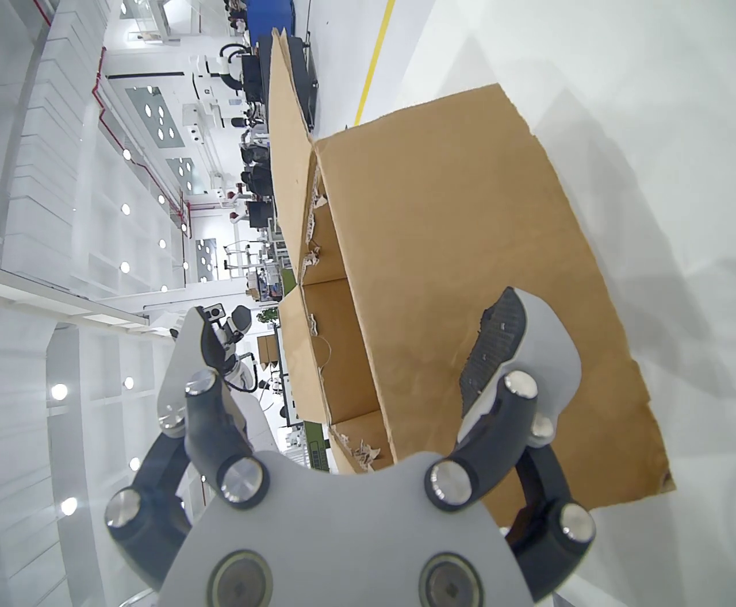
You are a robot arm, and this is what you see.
- how far away is point (567, 309) from the camera in this shot
I need it in millimeters. Roughly is fine. Leave out the unit.
= 146
- Point (126, 189) — depth in millimeters? Roughly is fine. Leave out the unit.
= 5686
- Depth-wise, which is further back, point (79, 476) or point (357, 112)?
= point (79, 476)
- What depth does the camera see point (410, 430) at in millimeters? Roughly is fine. Leave out the unit.
= 139
